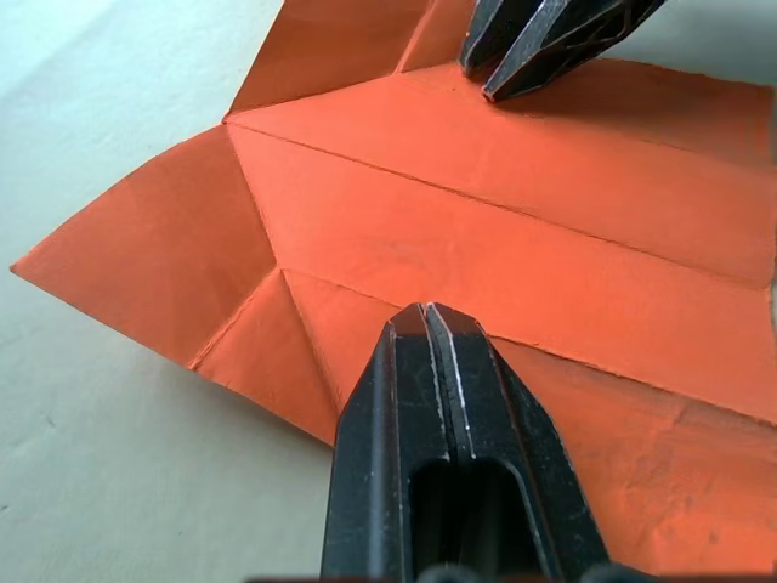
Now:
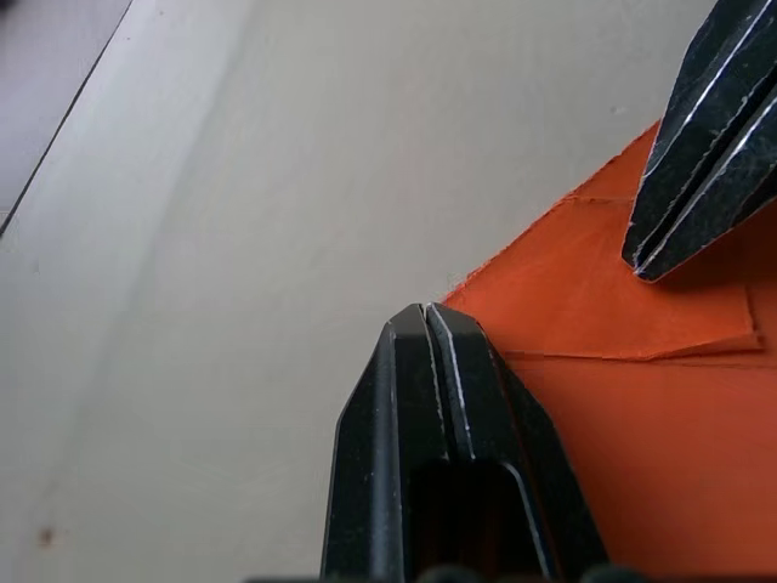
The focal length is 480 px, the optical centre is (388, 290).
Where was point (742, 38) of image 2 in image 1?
out of view
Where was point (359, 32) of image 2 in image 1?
out of view
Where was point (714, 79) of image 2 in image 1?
out of view
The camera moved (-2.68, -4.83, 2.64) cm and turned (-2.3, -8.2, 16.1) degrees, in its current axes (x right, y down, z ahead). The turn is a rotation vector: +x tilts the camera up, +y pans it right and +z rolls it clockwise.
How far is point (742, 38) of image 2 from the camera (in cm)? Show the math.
In image 1: out of view, so can't triangulate
Estimated depth ≈ 6.9 cm
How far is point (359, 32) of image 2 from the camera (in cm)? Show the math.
In image 1: out of view, so can't triangulate
Estimated depth ≈ 15.2 cm
